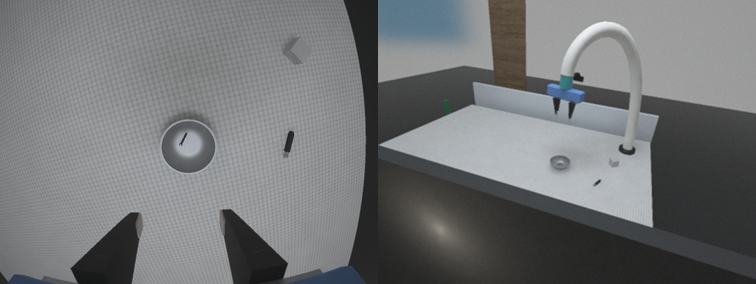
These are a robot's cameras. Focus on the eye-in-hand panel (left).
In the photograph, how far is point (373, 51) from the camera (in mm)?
1020

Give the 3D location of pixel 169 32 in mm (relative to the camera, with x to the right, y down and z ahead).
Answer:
(-35, -189, 339)

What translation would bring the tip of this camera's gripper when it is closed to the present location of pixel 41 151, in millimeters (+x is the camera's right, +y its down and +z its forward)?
(-310, -34, 242)

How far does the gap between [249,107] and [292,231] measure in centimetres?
31.6

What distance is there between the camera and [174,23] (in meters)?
0.335

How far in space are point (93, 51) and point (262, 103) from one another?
324mm

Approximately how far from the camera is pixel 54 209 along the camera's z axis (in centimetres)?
42.2

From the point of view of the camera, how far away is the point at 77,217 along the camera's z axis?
42.6 centimetres

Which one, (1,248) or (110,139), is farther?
(1,248)

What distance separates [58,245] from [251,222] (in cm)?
49.2

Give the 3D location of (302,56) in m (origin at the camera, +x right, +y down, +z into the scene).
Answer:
(0.197, -0.148, 0.317)

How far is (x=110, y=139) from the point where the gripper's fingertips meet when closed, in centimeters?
28.3

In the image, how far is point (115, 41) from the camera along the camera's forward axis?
1.115 ft

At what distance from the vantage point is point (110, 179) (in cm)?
40.3

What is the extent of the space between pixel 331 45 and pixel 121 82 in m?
0.422

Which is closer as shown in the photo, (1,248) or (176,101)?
(176,101)

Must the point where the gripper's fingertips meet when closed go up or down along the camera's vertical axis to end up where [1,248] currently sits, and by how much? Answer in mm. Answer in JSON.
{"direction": "down", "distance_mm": 304}

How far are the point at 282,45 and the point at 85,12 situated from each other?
1.229 ft

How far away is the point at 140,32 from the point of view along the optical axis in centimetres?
33.7

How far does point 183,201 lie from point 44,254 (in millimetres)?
456

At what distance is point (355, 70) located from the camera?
0.353 m

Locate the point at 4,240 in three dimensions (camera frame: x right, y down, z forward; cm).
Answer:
(-59.5, 31.5, 45.7)

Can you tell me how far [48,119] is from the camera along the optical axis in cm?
37.1
